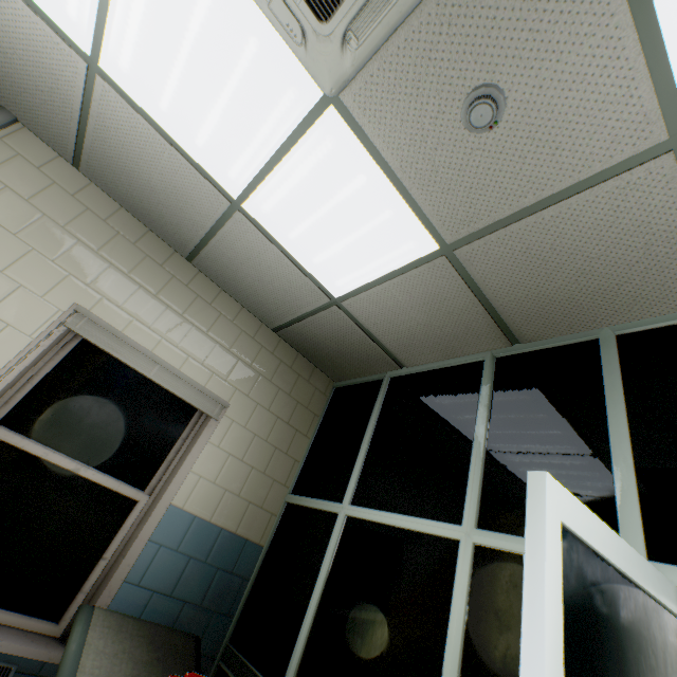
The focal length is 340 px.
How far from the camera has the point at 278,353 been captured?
343 centimetres

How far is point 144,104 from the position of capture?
196 centimetres

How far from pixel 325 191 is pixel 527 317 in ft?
4.90

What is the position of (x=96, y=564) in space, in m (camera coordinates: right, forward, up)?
(-1.62, 2.26, -1.51)

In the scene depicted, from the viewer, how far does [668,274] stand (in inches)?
65.7

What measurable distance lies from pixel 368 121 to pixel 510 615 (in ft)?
7.73

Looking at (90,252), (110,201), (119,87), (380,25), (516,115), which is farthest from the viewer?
(110,201)

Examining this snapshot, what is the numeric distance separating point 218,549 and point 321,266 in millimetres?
2339

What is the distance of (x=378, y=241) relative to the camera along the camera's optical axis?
2123 mm

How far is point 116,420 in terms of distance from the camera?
2.56m

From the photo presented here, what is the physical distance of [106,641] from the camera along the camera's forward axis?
1.82 meters

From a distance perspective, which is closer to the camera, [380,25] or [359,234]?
[380,25]

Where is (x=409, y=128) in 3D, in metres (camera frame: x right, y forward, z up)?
(0.33, 1.57, 0.97)

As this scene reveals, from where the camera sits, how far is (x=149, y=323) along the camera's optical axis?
270 cm

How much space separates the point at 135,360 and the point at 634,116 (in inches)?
121

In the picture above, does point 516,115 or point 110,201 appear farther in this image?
point 110,201

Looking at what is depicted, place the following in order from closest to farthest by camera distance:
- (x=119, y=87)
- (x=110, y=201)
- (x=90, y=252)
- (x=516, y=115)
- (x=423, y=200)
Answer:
(x=516, y=115) → (x=423, y=200) → (x=119, y=87) → (x=90, y=252) → (x=110, y=201)

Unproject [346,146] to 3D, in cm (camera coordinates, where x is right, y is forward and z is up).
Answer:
(4, 174, 99)

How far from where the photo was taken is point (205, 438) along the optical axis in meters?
2.76

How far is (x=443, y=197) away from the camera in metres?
1.76

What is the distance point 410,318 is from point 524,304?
2.51ft

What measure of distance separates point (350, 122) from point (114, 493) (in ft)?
9.27

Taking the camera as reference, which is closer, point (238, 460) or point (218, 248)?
point (218, 248)
